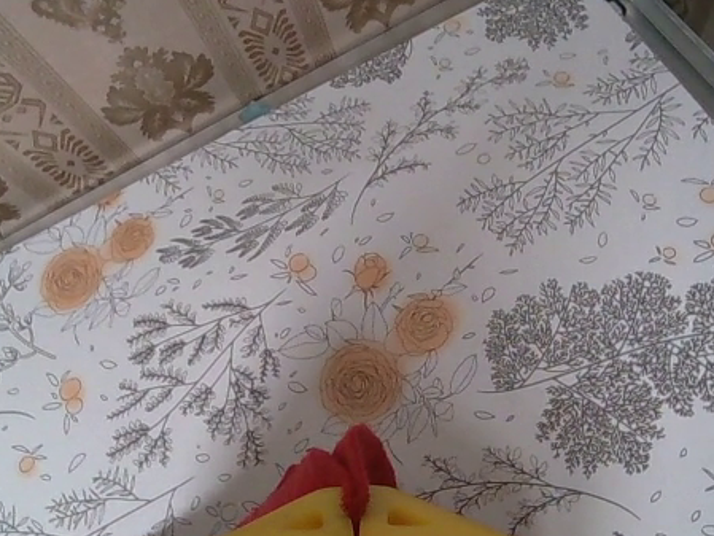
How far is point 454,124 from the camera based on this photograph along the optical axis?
1.107ft

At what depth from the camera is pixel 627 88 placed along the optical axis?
32.4 cm

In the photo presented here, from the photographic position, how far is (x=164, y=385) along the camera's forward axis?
31.5 centimetres

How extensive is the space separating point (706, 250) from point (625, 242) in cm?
3.5

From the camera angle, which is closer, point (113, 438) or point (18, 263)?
point (113, 438)

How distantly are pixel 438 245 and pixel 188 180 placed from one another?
0.499 feet

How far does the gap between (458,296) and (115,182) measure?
0.725ft

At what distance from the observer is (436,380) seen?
0.287m

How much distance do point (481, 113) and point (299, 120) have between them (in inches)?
4.03

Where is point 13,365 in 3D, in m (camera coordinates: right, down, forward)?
(-0.191, 0.054, 0.338)

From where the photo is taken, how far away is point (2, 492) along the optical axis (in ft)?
1.019

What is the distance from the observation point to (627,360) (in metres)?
0.273

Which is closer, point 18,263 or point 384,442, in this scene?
point 384,442

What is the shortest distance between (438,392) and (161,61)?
0.232 meters

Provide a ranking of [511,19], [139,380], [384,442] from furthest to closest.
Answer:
[511,19] → [139,380] → [384,442]

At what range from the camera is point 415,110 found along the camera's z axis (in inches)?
13.60

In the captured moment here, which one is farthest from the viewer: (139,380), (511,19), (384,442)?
(511,19)

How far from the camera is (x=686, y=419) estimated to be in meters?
0.259

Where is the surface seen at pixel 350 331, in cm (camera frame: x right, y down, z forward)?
(-0.3, 3.1, 30.5)

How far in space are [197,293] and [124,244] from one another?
59mm

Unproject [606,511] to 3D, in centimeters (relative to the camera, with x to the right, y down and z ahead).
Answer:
(10.2, 10.0, 25.2)

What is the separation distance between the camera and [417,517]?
7.9 cm

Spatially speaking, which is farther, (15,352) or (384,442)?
(15,352)
